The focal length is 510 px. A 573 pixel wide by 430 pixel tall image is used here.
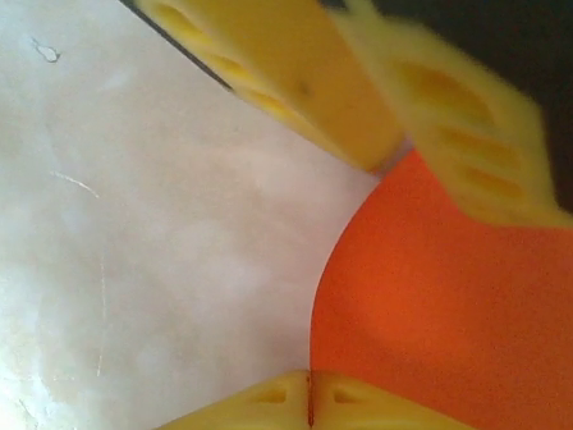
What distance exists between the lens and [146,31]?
0.12 meters

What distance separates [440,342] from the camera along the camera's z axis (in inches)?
4.62

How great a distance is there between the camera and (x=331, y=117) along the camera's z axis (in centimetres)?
9.6

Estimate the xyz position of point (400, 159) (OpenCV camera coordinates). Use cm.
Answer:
(2.8, -1.4, 12.2)

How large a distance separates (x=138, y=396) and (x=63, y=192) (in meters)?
0.05

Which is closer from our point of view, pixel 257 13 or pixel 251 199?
pixel 257 13

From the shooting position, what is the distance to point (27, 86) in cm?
11.8

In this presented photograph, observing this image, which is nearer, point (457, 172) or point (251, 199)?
point (457, 172)

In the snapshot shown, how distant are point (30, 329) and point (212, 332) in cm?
3.9

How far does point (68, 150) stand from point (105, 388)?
0.05 m

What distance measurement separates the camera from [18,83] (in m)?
0.12

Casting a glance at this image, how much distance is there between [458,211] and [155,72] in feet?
0.27

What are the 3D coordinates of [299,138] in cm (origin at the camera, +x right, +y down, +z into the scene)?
(0.3, -1.9, 12.5)

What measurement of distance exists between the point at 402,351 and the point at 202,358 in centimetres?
4.6

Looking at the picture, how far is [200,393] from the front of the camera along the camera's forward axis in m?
0.11

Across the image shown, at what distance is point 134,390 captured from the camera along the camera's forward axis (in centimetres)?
11.1

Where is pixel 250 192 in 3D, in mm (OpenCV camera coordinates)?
(-9, -5, 121)

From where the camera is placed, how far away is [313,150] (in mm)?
125

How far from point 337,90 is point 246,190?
1.47 inches

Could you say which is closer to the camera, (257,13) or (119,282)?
(257,13)

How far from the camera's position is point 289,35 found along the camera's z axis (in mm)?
82
